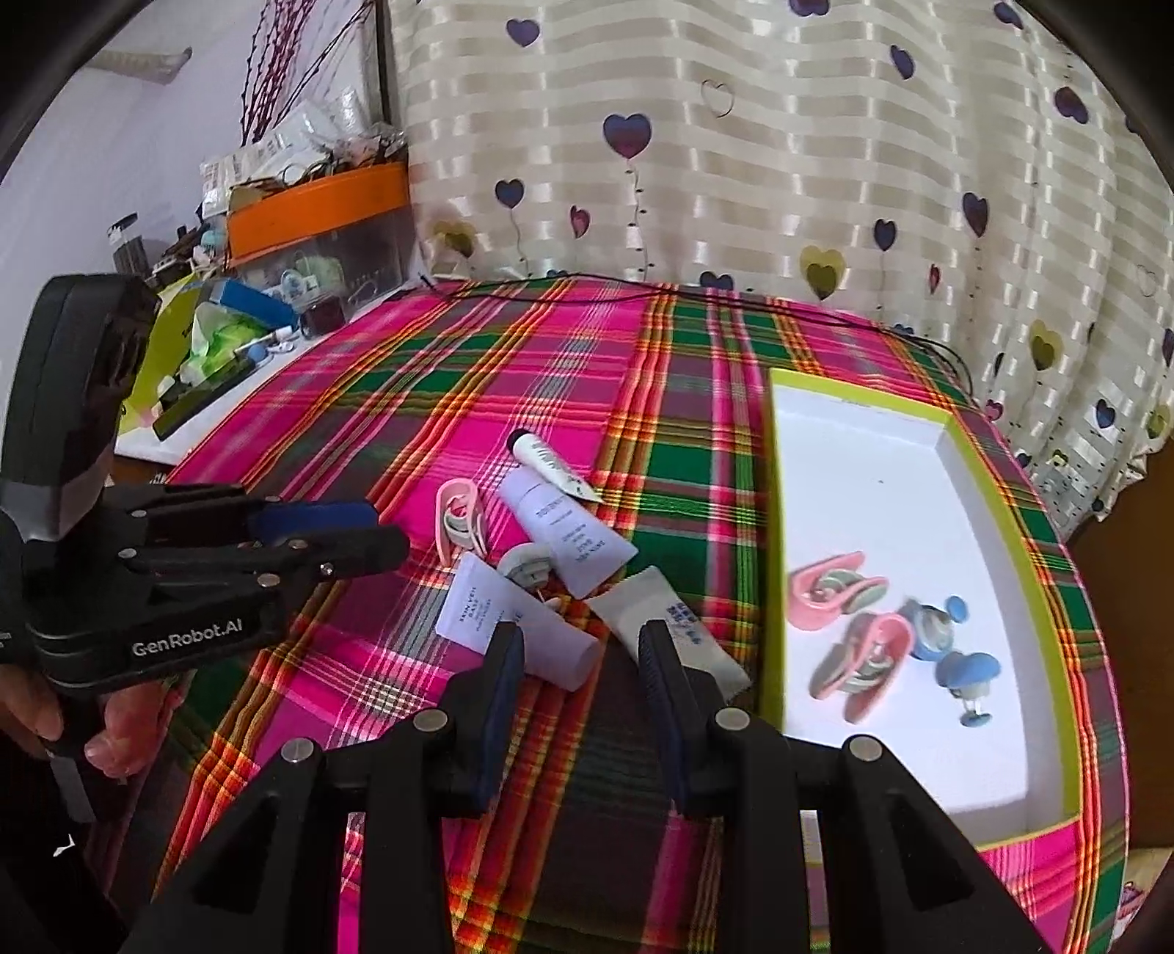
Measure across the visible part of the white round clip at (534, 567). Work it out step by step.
True size ≈ 2.0 cm
Opposite edges: (509, 550), (549, 577)
Size in pixels = sqrt((549 - 509)^2 + (577 - 550)^2) = 48 px
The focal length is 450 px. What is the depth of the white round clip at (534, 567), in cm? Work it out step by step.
Distance from the camera = focal length * true size / size in pixels = 450 * 2.0 / 48 = 18.8 cm
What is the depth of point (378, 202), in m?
0.472
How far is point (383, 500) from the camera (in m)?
0.247
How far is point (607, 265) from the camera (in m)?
0.559
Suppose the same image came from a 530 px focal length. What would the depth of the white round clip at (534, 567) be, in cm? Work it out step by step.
Distance from the camera = focal length * true size / size in pixels = 530 * 2.0 / 48 = 22.1 cm
